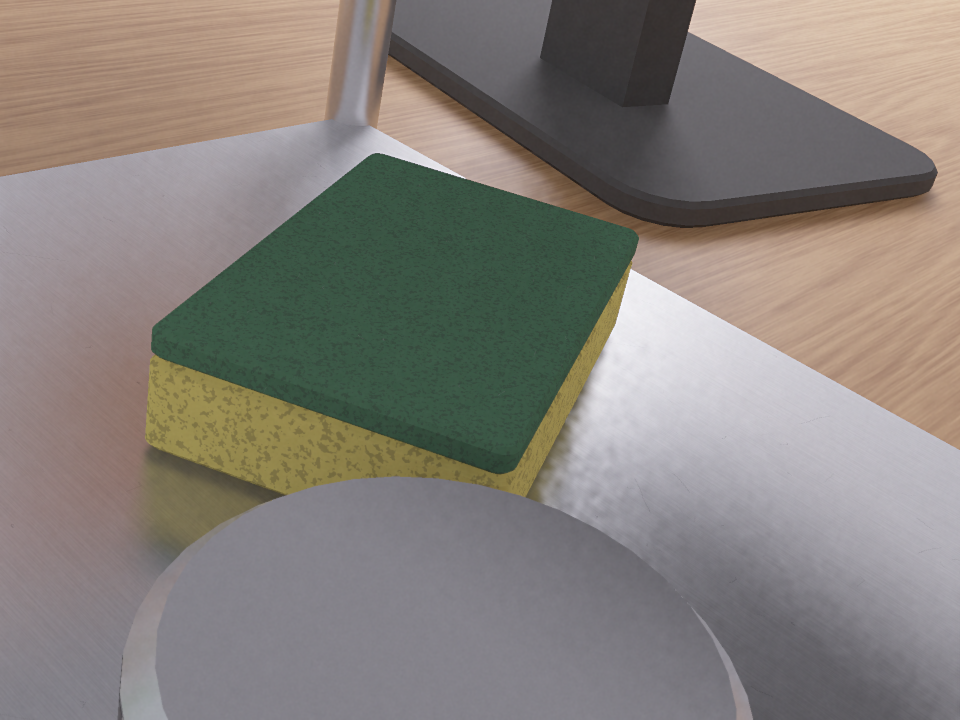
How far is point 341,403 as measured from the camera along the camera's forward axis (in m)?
0.232

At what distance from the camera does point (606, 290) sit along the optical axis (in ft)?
0.949

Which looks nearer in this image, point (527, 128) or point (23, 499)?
point (23, 499)

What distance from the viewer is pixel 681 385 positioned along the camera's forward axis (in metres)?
0.314

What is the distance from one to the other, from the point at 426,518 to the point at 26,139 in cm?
26.3

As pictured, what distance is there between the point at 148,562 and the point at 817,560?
0.133 meters

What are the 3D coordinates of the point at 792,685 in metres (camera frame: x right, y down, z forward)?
(0.056, 0.058, 0.229)

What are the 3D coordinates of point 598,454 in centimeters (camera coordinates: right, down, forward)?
(2.6, 2.1, 28.1)

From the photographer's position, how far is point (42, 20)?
1.627 ft

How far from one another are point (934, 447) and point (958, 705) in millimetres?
92

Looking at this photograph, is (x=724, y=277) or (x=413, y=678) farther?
(x=724, y=277)

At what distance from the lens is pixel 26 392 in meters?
0.262

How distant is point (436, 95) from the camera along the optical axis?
19.92 inches

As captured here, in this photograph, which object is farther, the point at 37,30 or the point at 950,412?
the point at 37,30

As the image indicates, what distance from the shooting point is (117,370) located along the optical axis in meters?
0.275

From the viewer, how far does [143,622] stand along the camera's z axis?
167 mm

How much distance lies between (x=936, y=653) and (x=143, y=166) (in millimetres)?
246
